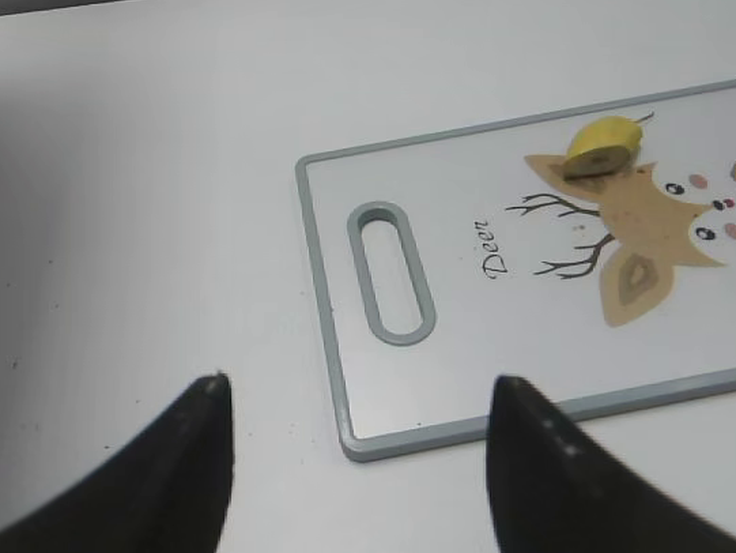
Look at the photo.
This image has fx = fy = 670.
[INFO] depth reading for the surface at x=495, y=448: 0.11 m.
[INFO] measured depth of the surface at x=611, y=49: 0.55 m.
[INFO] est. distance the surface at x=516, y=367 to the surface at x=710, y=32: 0.37 m.
